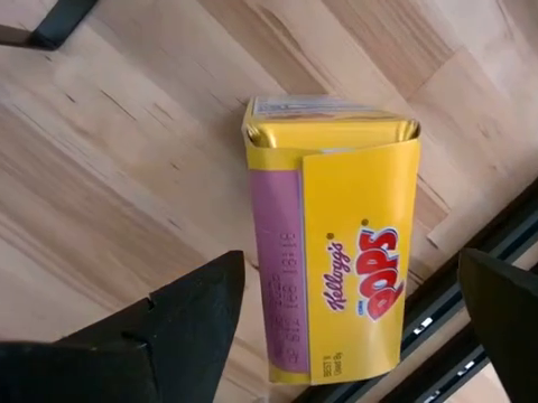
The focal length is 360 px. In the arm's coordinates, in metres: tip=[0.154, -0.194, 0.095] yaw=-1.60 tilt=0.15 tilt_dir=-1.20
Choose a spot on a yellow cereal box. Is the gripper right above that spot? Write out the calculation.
Yellow cereal box: at (332, 242)
Going straight down, the gripper lands at: (357, 263)
Offset right in the picture ≈ -0.011 m
Offset up in the picture ≈ 0.016 m
Picture right, in the arm's axes = (cos(yaw), sin(yaw)) = (cos(-1.60), sin(-1.60)) = (-0.029, -1.000)
Picture up, in the arm's axes = (-sin(yaw), cos(yaw)) = (1.000, -0.029)
Move = offset right × picture right + offset up × picture up = -0.011 × (-0.029, -1.000) + 0.016 × (1.000, -0.029) = (0.016, 0.011) m
Target = tip + move = (0.154, -0.194) + (0.016, 0.011) = (0.170, -0.183) m
Distance to move = √(0.016² + 0.011²) = 0.019 m
Lined up (within 0.02 m)? 0.019 < 0.02, so yes
